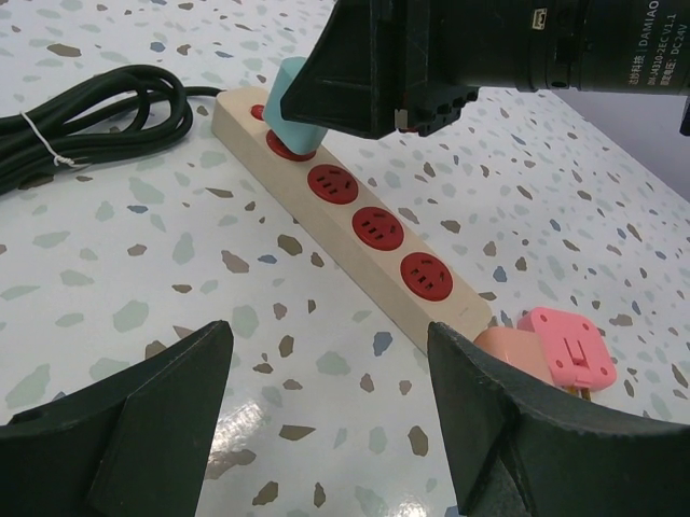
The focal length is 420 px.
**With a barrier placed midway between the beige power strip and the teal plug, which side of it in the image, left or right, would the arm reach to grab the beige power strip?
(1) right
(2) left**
(1)

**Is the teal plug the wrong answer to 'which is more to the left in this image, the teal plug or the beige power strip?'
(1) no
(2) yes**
(1)

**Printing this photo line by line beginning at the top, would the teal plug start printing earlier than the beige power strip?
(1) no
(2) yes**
(2)

